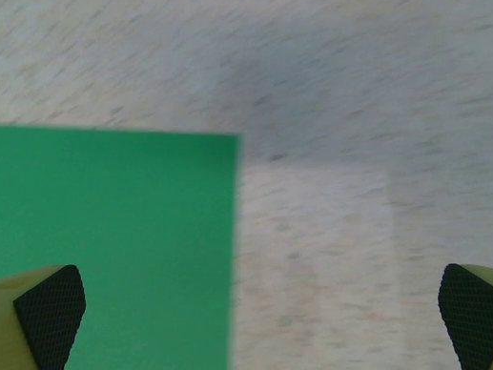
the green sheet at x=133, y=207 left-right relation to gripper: left
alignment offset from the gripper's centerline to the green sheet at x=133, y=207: 0.08 meters to the left, then 0.06 meters down
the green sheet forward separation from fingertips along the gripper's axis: 0.12 meters
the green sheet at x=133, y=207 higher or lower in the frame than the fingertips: higher
